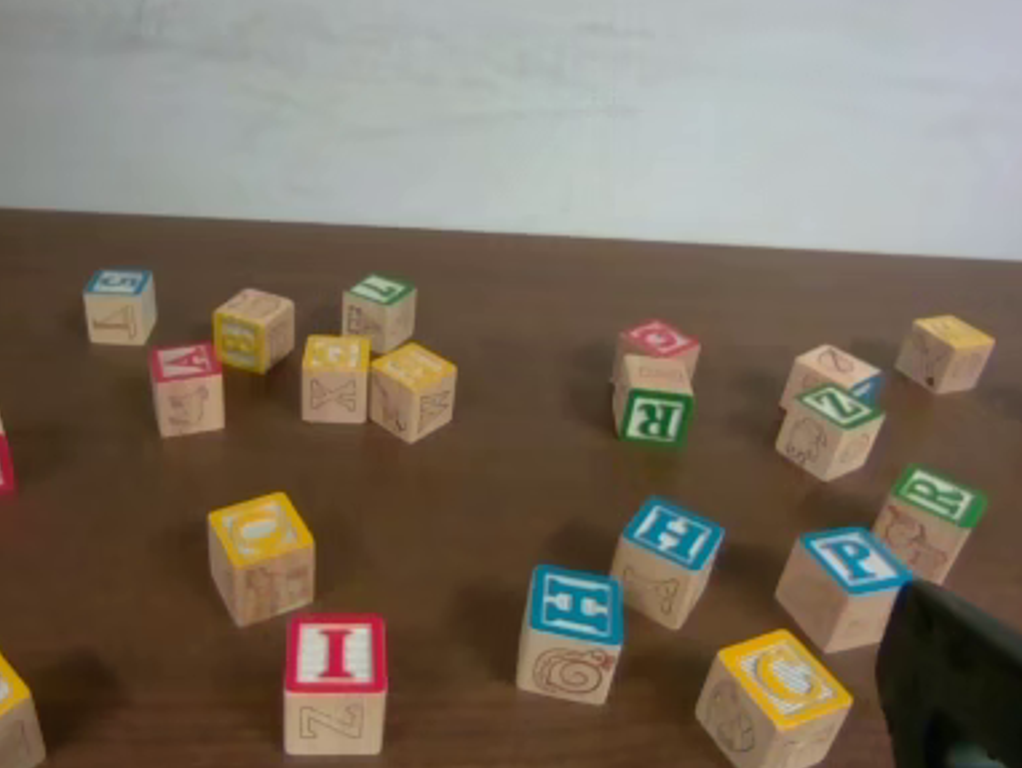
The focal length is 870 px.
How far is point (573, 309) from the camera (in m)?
0.54
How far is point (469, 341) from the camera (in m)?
0.50
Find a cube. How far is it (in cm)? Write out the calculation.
Location: (777, 705)
Endpoints: (717, 654), (821, 759)
Size in the image = sqrt((821 - 717)^2 + (759 - 654)^2) = 148 px
Real size ≈ 4.5 cm
Depth = focal length * real size / size in the image = 870 * 4.5 / 148 = 26.5 cm
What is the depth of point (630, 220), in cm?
63.2
